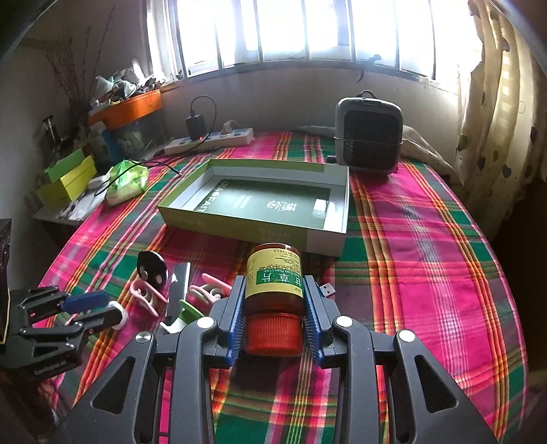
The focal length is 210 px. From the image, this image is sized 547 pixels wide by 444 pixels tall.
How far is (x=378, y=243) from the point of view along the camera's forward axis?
0.220 metres

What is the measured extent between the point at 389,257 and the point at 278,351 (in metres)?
0.175

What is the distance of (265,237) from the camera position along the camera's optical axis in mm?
228

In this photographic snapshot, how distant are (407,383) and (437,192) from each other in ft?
1.234

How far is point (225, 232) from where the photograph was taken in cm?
24.0

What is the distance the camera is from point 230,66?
0.516m

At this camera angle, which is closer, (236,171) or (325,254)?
(325,254)

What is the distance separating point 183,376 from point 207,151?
537mm

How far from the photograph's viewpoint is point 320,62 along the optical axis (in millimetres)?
454

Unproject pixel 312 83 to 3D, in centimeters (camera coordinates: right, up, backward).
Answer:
(11.9, 42.5, -49.8)

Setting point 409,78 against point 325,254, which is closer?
point 325,254

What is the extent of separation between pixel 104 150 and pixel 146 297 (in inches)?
25.42

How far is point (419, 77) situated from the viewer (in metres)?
0.391

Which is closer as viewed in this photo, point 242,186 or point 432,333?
point 432,333

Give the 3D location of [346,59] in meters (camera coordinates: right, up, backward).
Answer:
(0.218, 0.499, -0.440)

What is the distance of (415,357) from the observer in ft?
0.165

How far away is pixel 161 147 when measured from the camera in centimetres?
61.9

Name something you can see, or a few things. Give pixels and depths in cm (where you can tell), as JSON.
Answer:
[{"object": "grey-and-black boxy heater", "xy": [368, 133], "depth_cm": 28.8}, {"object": "barred window", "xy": [307, 30]}, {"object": "yellow-and-green label", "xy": [275, 275], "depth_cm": 9.9}]
